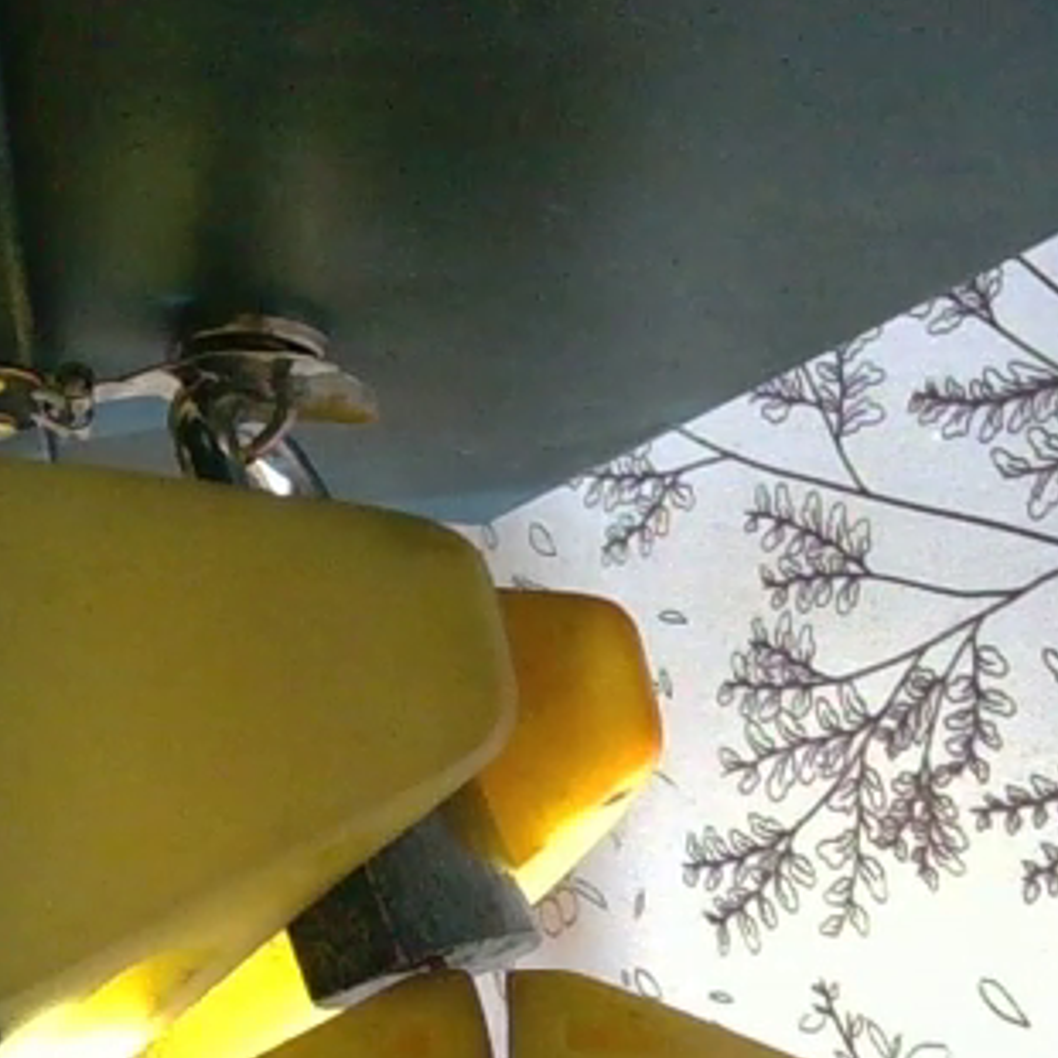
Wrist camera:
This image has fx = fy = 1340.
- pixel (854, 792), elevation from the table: 0.0 cm
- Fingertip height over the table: 5.6 cm
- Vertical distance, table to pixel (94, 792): 8.7 cm
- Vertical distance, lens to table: 11.1 cm
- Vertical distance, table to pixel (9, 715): 9.2 cm
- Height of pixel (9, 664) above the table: 9.2 cm
